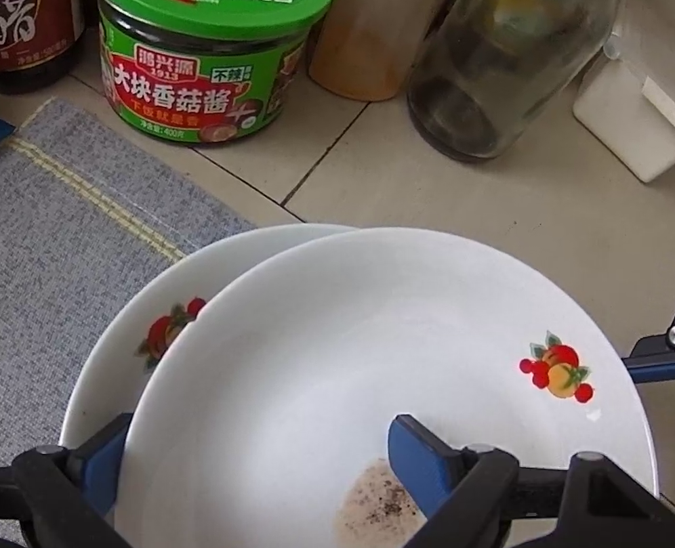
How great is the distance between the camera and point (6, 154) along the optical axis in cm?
18.9

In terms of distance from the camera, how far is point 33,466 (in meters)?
0.078

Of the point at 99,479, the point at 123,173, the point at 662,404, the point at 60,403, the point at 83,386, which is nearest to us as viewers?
the point at 99,479

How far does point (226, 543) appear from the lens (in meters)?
0.127

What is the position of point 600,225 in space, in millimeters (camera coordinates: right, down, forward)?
(172, -33, 298)

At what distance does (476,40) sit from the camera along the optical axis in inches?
8.40

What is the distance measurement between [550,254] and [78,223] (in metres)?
0.240

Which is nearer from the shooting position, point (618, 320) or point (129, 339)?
point (129, 339)

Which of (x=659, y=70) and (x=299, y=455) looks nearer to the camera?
(x=299, y=455)

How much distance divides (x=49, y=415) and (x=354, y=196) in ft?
0.538

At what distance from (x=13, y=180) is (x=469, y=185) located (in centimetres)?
22.9

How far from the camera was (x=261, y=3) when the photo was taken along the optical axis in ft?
0.564

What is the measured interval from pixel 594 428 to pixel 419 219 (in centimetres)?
12.9

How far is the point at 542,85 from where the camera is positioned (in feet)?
0.734

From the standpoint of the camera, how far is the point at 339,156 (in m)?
0.247

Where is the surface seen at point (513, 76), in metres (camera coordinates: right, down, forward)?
(0.087, -0.095, 0.222)

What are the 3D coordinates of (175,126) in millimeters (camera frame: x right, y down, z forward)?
(-69, -66, 208)

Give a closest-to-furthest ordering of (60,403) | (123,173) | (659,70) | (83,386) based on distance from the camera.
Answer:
(83,386)
(60,403)
(123,173)
(659,70)

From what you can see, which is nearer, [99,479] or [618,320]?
[99,479]

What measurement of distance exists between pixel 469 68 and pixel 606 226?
0.151 m

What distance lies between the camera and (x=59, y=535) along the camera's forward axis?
0.192ft

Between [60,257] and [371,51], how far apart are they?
0.180 m

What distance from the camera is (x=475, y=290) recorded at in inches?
6.66
